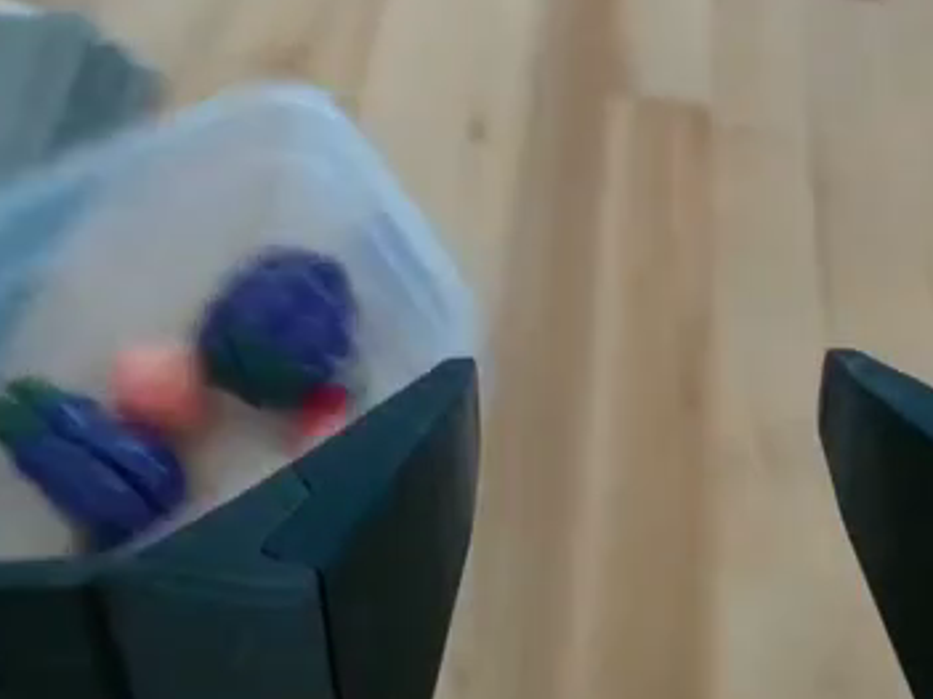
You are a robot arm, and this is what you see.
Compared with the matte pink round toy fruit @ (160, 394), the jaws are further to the right in the image.
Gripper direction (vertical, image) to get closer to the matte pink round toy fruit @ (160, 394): down.
